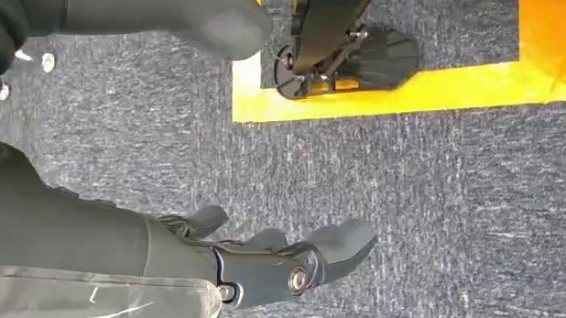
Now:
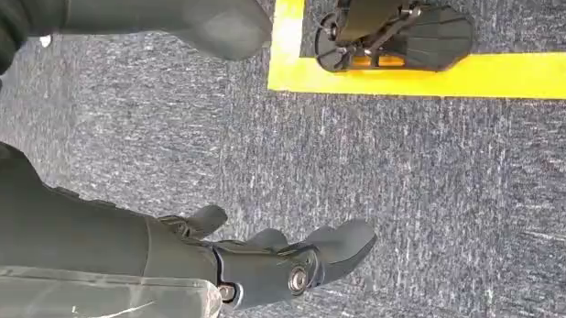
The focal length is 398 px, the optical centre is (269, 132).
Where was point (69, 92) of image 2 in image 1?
[30, 143]
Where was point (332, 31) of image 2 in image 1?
[289, 61]
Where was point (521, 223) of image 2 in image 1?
[484, 225]
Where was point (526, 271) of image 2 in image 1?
[495, 271]
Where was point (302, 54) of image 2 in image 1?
[263, 85]
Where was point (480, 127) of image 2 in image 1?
[435, 139]
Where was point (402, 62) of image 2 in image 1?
[357, 85]
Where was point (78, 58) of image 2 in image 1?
[38, 108]
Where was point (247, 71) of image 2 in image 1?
[211, 107]
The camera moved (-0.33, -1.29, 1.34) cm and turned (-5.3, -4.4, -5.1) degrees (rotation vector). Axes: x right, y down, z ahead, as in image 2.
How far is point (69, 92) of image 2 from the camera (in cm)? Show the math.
In image 1: (30, 143)
Lens distortion: small
Corrected for the turn = (30, 143) rotated by (5.3, 4.4, 5.1) degrees = (71, 87)
Parallax in y = 87 - 92 = -5 px, too small to triangulate
Estimated depth ≈ 105.1 cm
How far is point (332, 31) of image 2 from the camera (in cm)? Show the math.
In image 1: (289, 61)
Lens distortion: small
Corrected for the turn = (289, 61) rotated by (5.3, 4.4, 5.1) degrees = (329, 25)
Parallax in y = 25 - 31 = -6 px, too small to triangulate
Estimated depth ≈ 59.4 cm
